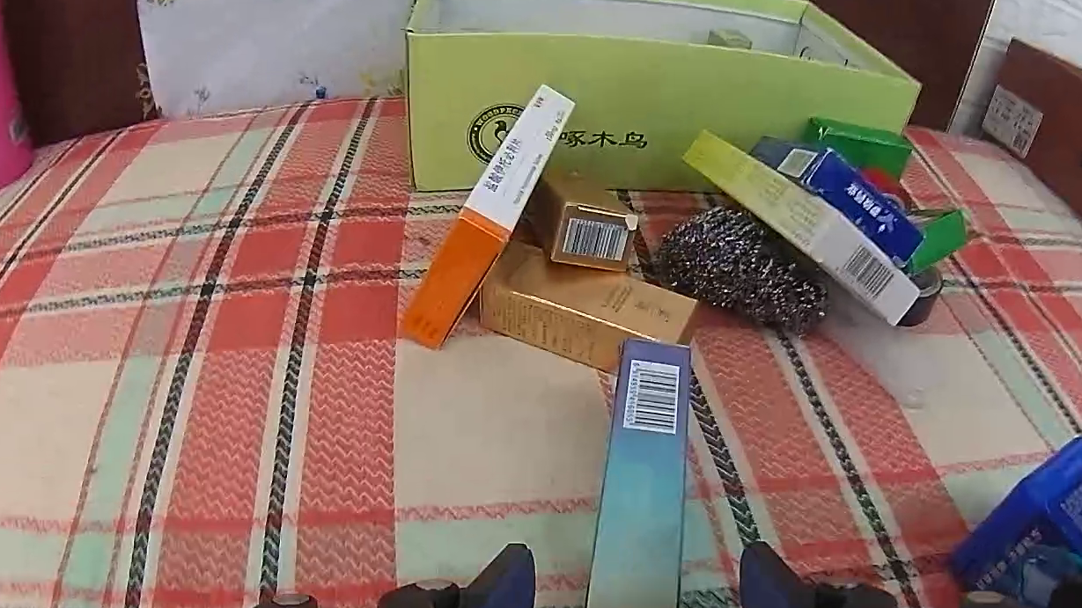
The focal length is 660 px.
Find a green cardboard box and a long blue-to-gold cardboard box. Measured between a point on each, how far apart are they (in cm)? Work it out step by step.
Green cardboard box: at (637, 93), depth ~ 29.7 cm
Long blue-to-gold cardboard box: at (642, 496), depth ~ 16.7 cm
Difference in the image plane ~ 17.5 cm
Depth difference = 29.7 - 16.7 = 13.0 cm
Total distance = sqrt(difference in the image plane**2 + depth difference**2) = sqrt(17.5**2 + 13.0**2) = 21.8 cm
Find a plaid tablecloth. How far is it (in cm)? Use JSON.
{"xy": [206, 418], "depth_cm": 20.4}
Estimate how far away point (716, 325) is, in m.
0.281
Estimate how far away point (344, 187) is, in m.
0.308
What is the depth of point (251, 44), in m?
0.354
